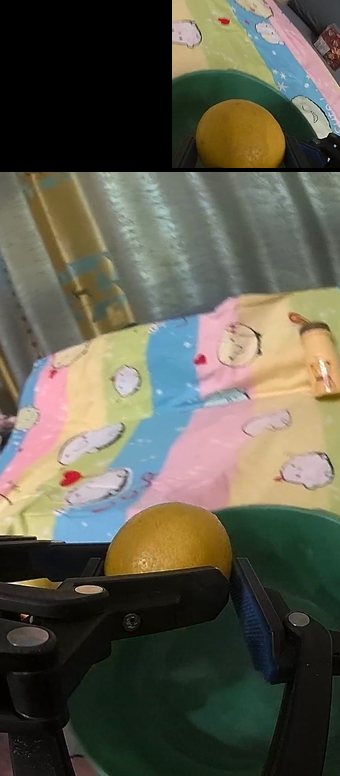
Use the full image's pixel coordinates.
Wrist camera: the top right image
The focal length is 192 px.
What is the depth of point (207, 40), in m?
0.33
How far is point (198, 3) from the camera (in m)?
0.39
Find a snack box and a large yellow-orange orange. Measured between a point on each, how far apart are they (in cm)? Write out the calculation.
Snack box: at (335, 46), depth: about 52.2 cm
Large yellow-orange orange: at (242, 141), depth: about 9.5 cm
Difference in the image plane: about 32.8 cm
Depth difference = 52.2 - 9.5 = 42.7 cm
Distance = sqrt(difference in the image plane^2 + depth difference^2) = sqrt(32.8^2 + 42.7^2) = 53.8 cm
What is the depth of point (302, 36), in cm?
56.7
